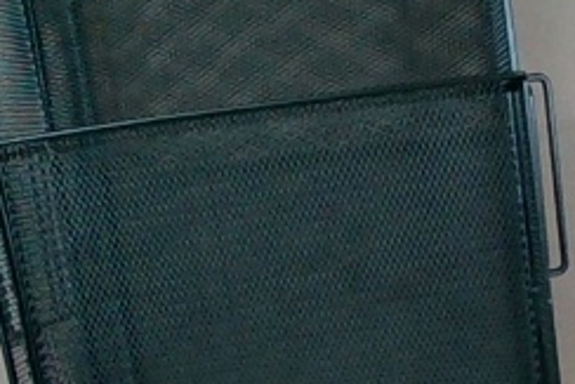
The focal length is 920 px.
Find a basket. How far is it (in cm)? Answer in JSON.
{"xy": [274, 326], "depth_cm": 55.1}
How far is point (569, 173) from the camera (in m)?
0.542
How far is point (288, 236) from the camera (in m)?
0.543
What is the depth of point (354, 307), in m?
0.550
